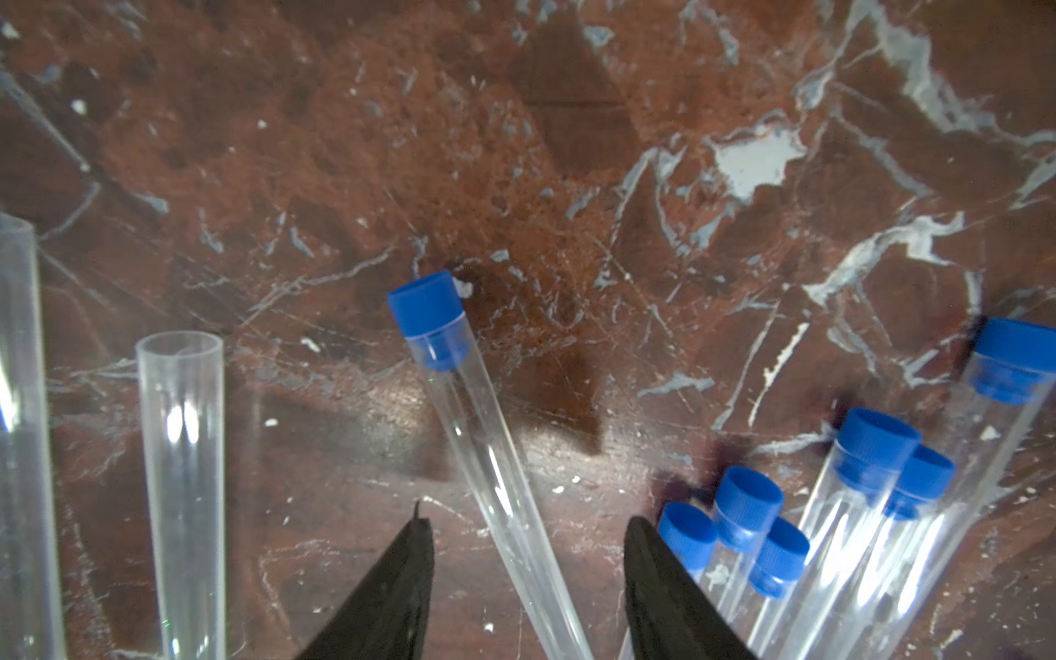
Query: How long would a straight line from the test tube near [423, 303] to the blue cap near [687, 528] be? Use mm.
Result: 96
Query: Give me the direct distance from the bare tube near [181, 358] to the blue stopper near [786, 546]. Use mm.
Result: 175
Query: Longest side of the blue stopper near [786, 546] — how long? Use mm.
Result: 22
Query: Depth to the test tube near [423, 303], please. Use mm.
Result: 82
